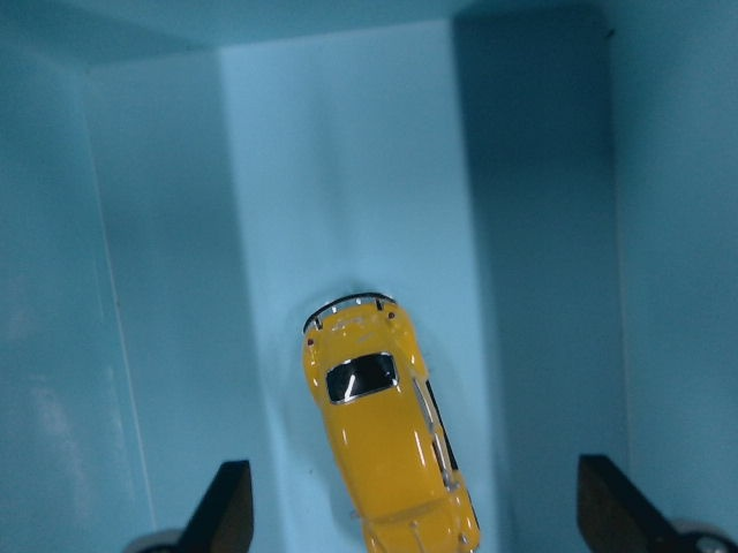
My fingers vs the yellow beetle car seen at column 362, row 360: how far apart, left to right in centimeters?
1.5 to the left
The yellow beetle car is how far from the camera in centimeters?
20.1
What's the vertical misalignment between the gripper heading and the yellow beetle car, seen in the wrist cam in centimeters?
2.2 up
